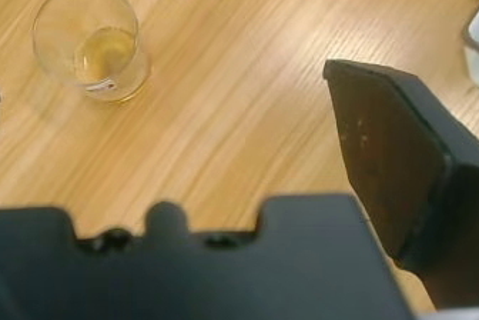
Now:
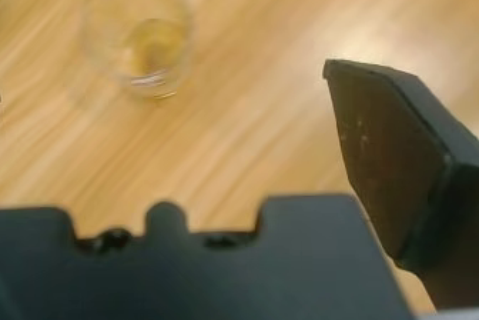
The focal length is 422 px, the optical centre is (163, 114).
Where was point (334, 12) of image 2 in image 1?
[274, 6]
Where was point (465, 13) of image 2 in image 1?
out of view
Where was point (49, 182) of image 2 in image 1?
[21, 192]
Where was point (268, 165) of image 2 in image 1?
[227, 154]
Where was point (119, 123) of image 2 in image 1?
[83, 129]
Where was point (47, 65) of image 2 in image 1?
[10, 80]
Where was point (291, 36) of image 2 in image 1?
[237, 32]
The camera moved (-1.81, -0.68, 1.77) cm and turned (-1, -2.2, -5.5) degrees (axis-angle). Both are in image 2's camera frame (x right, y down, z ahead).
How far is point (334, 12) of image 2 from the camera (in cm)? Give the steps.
Same point in image 1: (274, 6)
Lens distortion: small
Without the rotation = (274, 6) rotated by (1, 2.2, 5.5) degrees = (302, 9)
Disparity in x = 302 - 334 = -32 px
Pixels from centre = 302 - 163 = 139 px
Depth = (focal length · move right - pixels from centre · move ahead) / disparity = (422 · (-1.81) - 139 · 1.77) / (-32) = (-763.82 - 246.03) / (-32) = -1009.85 / (-32) = 31.6 cm
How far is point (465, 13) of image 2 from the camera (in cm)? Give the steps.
Same point in image 1: out of view, so can't triangulate
Estimated depth ≈ 31.2 cm
